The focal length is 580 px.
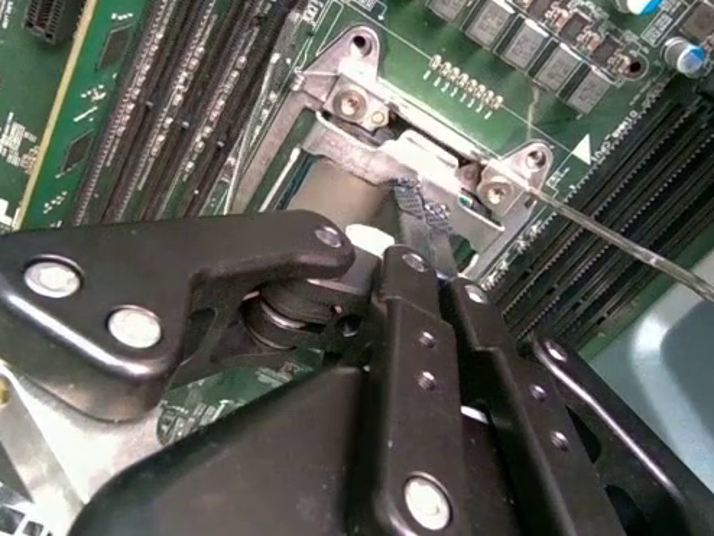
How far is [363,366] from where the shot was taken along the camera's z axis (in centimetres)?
9.5

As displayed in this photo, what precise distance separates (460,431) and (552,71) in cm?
9.8

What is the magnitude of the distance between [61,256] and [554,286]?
0.140m

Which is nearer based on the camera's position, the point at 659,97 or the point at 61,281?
the point at 61,281

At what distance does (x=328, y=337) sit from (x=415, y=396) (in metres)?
0.038

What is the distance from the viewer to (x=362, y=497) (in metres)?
0.063

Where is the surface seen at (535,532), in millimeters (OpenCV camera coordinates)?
(23, 34, 72)

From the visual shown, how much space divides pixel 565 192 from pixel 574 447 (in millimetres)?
94

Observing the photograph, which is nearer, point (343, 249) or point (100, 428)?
point (100, 428)

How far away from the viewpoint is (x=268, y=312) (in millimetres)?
108

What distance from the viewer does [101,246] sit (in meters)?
0.079

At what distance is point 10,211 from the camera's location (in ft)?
0.563

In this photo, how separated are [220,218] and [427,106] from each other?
2.86 inches

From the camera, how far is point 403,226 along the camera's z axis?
5.48 inches

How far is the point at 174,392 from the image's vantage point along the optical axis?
20.8cm

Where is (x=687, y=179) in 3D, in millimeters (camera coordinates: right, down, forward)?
(90, -24, 153)

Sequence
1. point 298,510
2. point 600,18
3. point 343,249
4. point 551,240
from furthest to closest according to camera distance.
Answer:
point 551,240, point 600,18, point 343,249, point 298,510

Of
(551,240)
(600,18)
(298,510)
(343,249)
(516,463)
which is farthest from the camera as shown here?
(551,240)

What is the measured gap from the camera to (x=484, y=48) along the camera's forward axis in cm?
13.5

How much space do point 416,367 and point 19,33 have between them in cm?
13.5

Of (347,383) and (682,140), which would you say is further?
(682,140)

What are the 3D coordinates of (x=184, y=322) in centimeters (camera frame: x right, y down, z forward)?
(-2.3, 0.7, 7.5)

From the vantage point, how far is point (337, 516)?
6.4 cm
